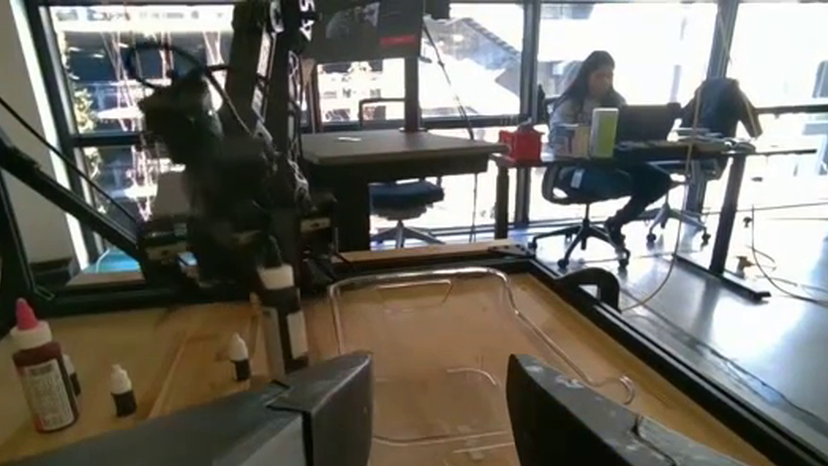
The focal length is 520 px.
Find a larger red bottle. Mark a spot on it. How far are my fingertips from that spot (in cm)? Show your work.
Where the fingertips would meet: pixel (447, 374), depth ≈ 10.9 cm
Larger red bottle: pixel (38, 360), depth ≈ 42.8 cm
Ahead = object depth - fingertip depth = 42.8 - 10.9 = 31.9 cm
Right of the fingertips ≈ -31.2 cm
Down from the fingertips ≈ 4.4 cm
Straight-line distance = √(ahead² + right² + down²) = √(31.9² + (-31.2)² + 4.4²) = 44.8 cm
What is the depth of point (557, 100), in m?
2.641
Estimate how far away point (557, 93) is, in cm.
278.6
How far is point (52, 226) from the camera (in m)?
3.118
